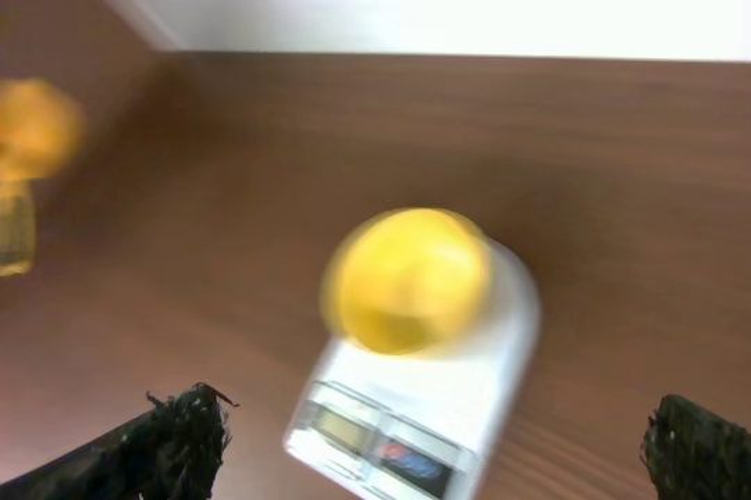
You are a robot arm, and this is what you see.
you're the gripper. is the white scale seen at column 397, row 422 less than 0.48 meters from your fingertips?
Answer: Yes
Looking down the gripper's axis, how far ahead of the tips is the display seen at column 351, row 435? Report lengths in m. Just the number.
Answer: 0.186
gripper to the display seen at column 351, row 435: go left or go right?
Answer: left
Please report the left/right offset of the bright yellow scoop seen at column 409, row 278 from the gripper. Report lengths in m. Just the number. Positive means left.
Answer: +0.028
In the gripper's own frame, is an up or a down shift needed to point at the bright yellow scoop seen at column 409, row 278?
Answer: down
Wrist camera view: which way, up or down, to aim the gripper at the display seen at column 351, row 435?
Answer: down
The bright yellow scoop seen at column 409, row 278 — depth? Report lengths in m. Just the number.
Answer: 0.373
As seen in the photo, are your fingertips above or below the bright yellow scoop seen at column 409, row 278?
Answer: Below
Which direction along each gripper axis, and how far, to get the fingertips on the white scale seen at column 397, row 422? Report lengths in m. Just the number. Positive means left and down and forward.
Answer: [+0.034, +0.189, +0.182]
